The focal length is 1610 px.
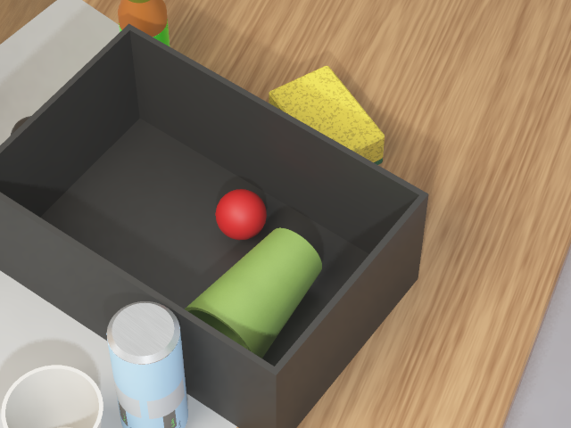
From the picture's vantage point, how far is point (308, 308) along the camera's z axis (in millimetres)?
1328

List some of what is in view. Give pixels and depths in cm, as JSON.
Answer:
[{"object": "can", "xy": [148, 366], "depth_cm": 115.5}, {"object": "cup", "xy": [260, 291], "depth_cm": 125.9}]

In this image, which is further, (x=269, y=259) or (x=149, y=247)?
(x=149, y=247)

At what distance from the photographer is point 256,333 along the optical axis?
4.092 ft

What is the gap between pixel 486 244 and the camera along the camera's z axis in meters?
1.369

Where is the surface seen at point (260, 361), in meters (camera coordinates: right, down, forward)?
(-0.018, 0.106, 1.164)

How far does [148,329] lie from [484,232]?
35.0 centimetres

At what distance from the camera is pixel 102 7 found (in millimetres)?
1526

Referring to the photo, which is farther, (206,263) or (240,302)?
(206,263)

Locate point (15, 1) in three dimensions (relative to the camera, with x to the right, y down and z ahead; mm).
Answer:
(-371, -293, 2222)

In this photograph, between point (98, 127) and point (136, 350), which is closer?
point (136, 350)

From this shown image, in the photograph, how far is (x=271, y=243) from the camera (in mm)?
1290

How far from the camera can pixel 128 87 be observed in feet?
4.585

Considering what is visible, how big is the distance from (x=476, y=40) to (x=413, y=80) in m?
0.078

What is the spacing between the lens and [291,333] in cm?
131.4

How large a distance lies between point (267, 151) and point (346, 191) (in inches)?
3.18

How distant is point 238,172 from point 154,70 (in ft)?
0.378

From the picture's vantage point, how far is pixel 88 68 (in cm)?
132.5
